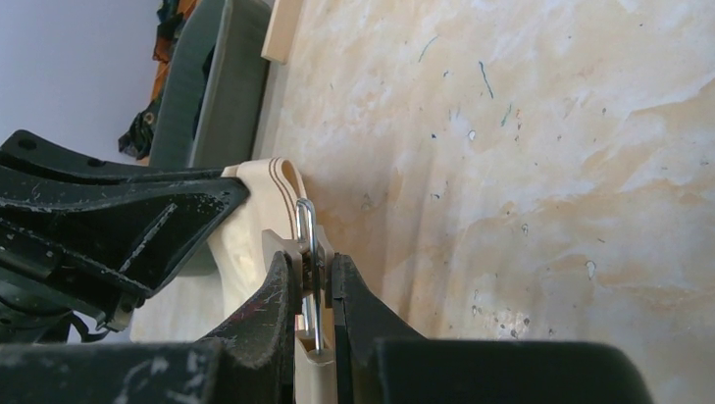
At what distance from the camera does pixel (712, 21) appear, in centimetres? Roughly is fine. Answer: ~14 cm
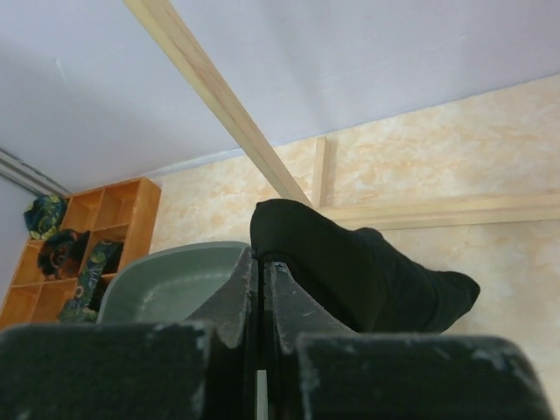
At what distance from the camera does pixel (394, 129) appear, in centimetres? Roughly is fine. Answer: ~53 cm
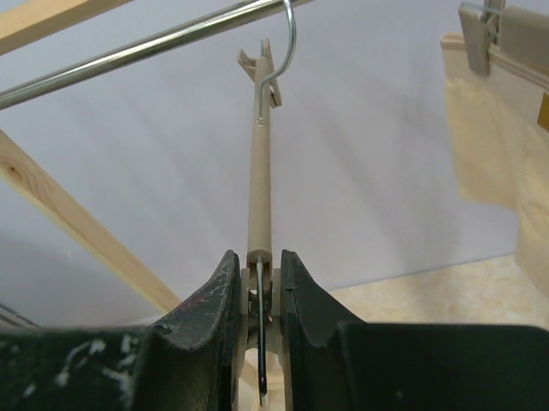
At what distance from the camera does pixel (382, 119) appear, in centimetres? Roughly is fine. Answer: ~46 cm
